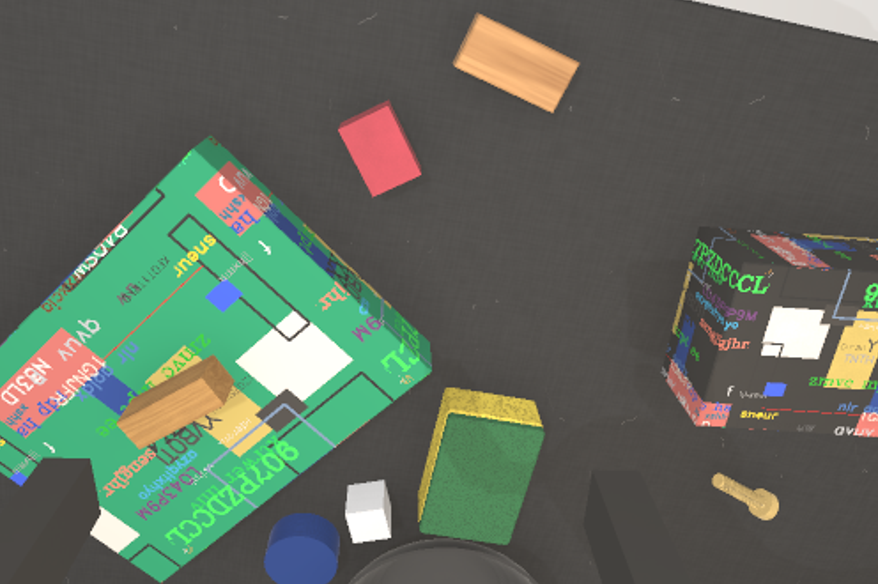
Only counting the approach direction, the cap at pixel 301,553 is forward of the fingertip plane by 23.3 centimeters.
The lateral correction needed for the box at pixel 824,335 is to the right.
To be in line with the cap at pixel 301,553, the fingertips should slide 6.1 centimeters to the left.
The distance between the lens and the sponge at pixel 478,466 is 39.4 centimeters.
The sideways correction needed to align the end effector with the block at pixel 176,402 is 11.6 centimeters to the left.
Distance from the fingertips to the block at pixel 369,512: 33.4 centimeters.
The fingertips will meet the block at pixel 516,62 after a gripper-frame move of 6.8 centimeters to the right, 4.7 centimeters up and 24.4 centimeters forward.
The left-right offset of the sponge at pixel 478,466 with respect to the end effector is 5.7 centimeters to the right.
